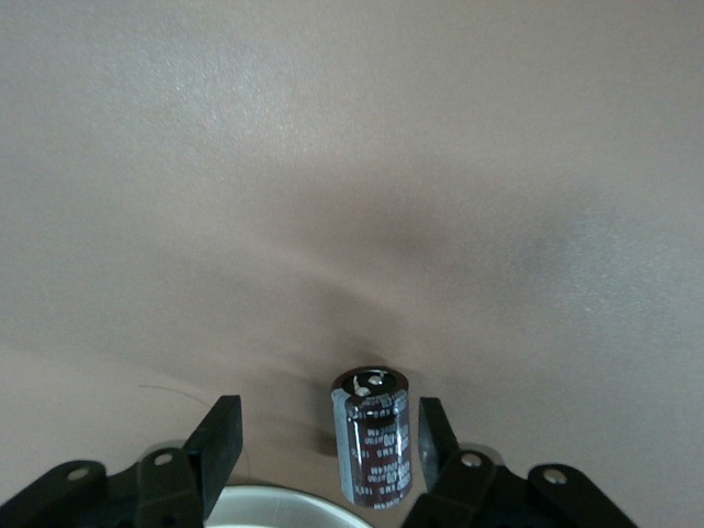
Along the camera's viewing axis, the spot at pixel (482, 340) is 17.6 cm out.
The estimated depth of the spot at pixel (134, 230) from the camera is 16.7 cm.
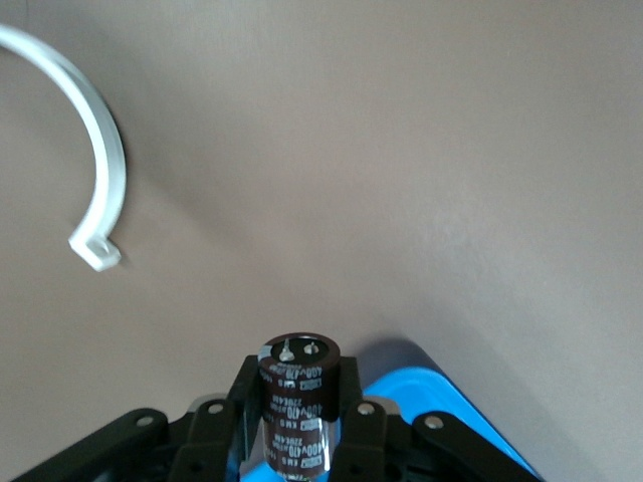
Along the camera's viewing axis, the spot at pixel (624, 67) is 26.3 cm out.
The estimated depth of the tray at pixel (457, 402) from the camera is 31.2 cm.
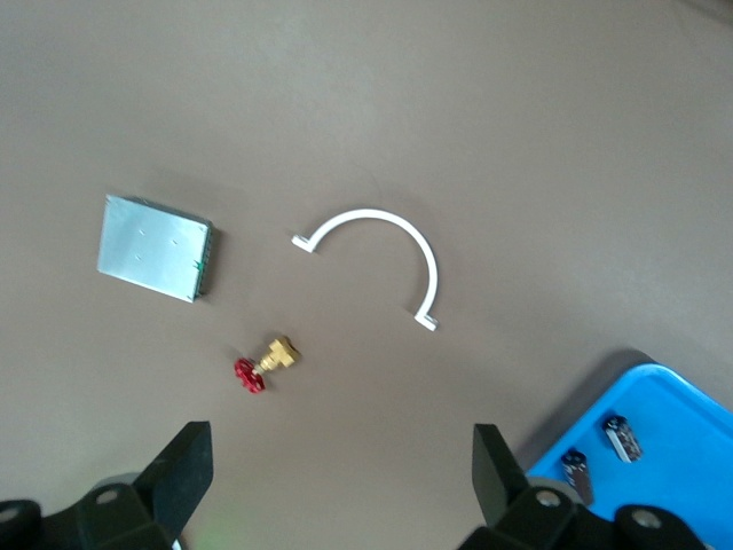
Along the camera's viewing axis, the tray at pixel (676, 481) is 55.1 cm out.
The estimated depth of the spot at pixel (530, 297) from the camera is 52.9 cm.
